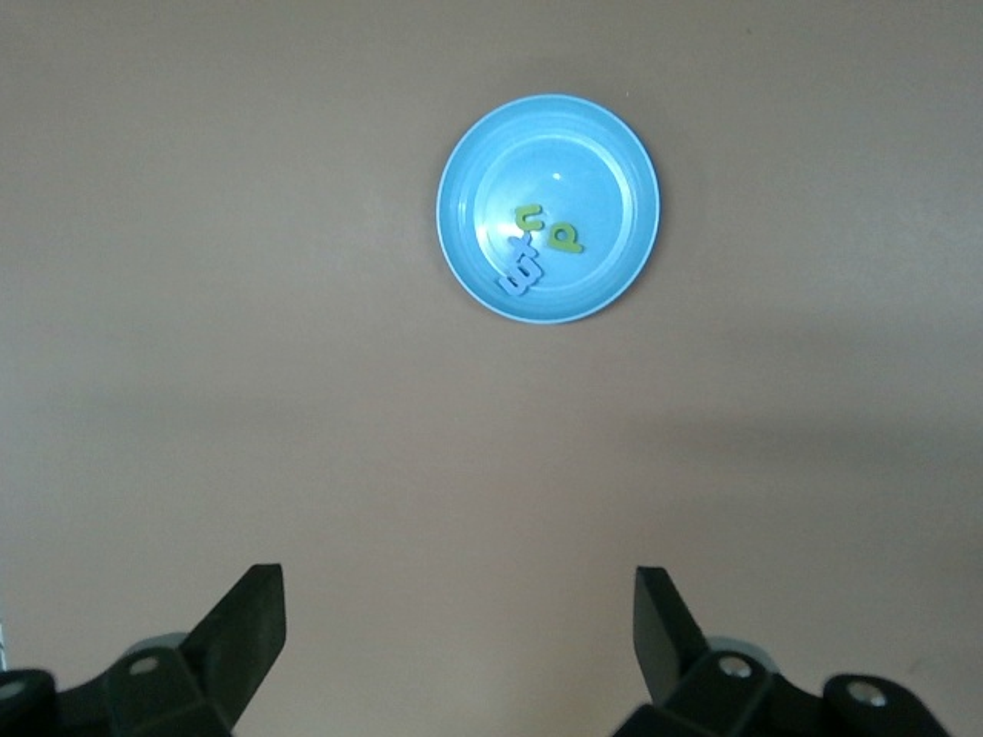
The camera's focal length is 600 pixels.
> In this image, how far are the gripper's fingertips from the blue plate at <547, 195>?
0.448 m
